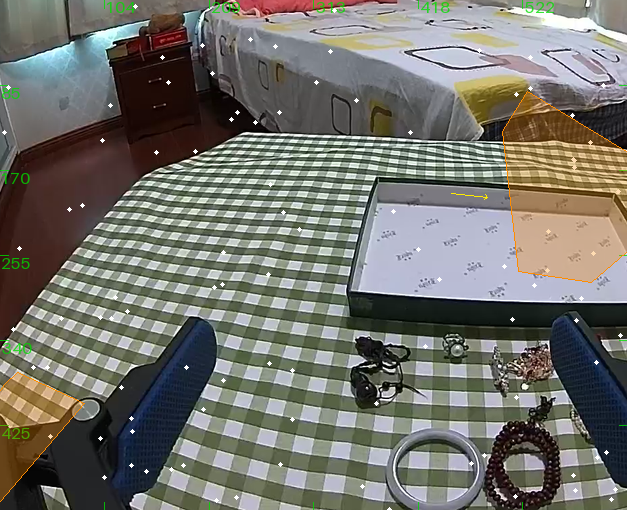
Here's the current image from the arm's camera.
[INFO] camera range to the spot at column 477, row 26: 52.7 in
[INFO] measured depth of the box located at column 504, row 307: 13.3 in
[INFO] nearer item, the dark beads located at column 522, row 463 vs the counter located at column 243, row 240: the dark beads
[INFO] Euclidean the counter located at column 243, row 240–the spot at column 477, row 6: 88.8 in
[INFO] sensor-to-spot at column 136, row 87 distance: 76.7 in
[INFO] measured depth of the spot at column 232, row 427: 12.2 in
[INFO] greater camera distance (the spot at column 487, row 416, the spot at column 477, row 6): the spot at column 477, row 6
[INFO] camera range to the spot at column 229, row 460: 11.4 in
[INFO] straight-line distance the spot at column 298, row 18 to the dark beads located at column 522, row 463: 73.1 in
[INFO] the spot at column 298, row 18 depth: 64.8 in
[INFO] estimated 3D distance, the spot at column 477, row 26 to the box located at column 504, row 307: 56.7 in
